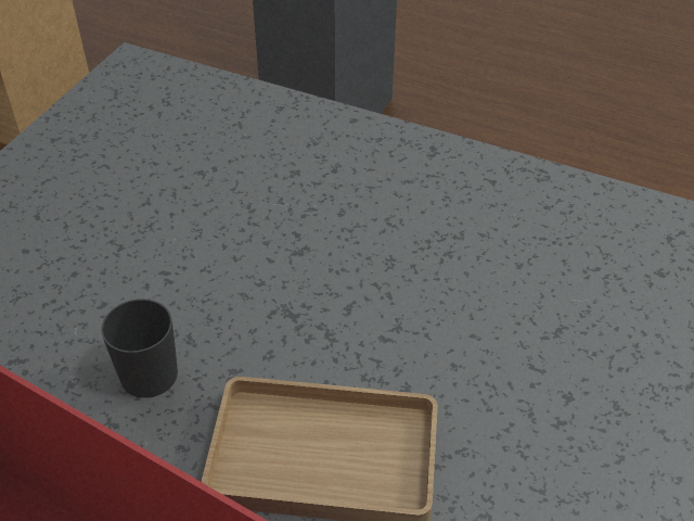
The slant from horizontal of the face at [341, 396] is 88 degrees.
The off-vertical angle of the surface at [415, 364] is 90 degrees.
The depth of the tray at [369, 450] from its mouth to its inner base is 1.3 cm.
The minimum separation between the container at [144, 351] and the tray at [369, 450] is 3.8 cm.
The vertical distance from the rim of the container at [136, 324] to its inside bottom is 4.9 cm.
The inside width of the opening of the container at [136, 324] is 4.2 cm.
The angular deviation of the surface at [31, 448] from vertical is 0 degrees.
